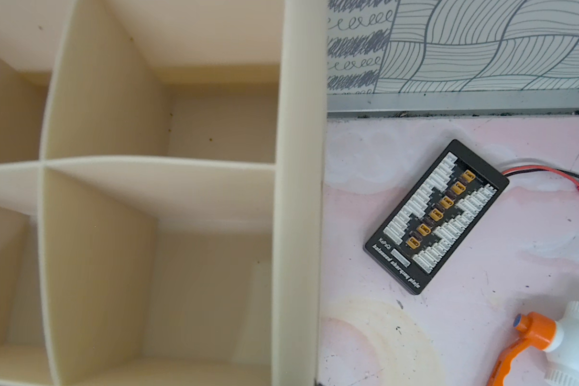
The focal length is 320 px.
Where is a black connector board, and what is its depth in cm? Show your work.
Location: (414, 241)
Edge pixels: (389, 271), (482, 159)
Span in pixels = √((482 - 389)² + (271 - 159)²) = 146 px
Real span ≈ 14.2 cm
Distance from the camera = focal length × real span / span in pixels = 320 × 14.2 / 146 = 31.1 cm
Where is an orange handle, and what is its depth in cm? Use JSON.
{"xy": [535, 327], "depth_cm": 28.8}
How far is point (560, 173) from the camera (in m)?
0.328
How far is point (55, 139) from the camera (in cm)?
9.7
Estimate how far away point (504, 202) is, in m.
0.334
